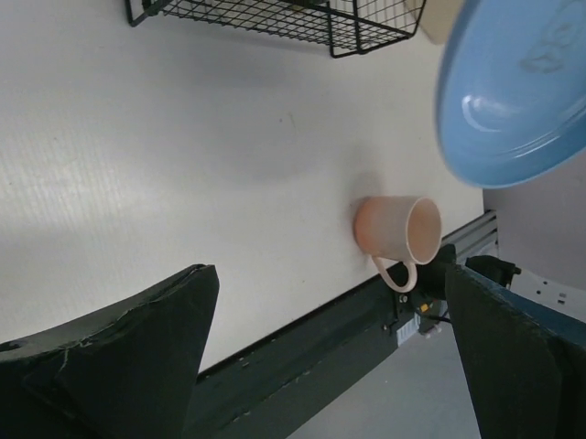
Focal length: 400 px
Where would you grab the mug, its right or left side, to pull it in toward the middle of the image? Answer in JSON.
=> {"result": "left"}
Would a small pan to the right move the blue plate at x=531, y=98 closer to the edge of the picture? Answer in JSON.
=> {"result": "no"}
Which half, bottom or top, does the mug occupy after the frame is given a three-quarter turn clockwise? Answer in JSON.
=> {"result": "top"}
